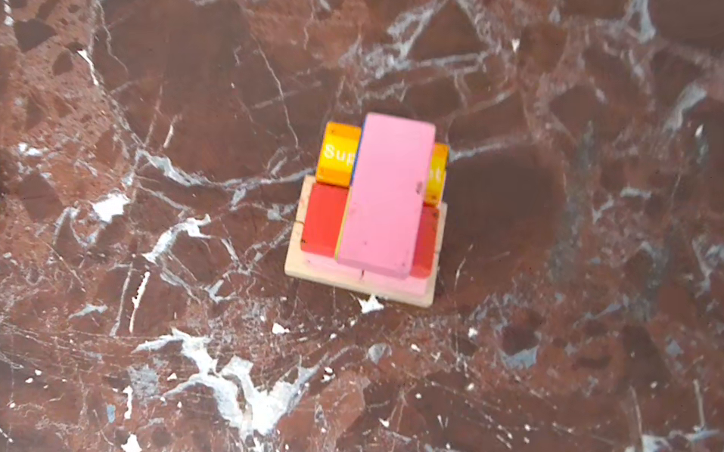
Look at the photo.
Operator: Estimate the distance between the camera and the spot at (240,343). Use a full sentence.
Robot: The picture puts the spot at (240,343) at a depth of 26.6 cm.
Operator: Has the spot at (607,208) got more than 45 cm of space between it and the camera?
Robot: No
Operator: what is distance of the spot at (602,13) to the camera
Use a full sentence.
Robot: In this image, the depth of the spot at (602,13) is roughly 33.0 cm.
Operator: How far into the scene is the spot at (130,141), counting from the camera? Use a full sentence.
Robot: The distance from the camera to the spot at (130,141) is 28.7 cm.
Operator: If I'm looking through this camera, how far away is the spot at (215,178)? Use a full sentence.
Robot: The spot at (215,178) is at a depth of 28.6 cm.
Operator: At what distance from the camera does the spot at (580,275) appear? Use a full sentence.
Robot: From where the picture was taken, the spot at (580,275) is about 29.1 cm away.
Operator: In this picture, how far from the camera is the spot at (49,231)? Use a full sentence.
Robot: From the viewpoint of this photo, the spot at (49,231) is 27.0 cm away.
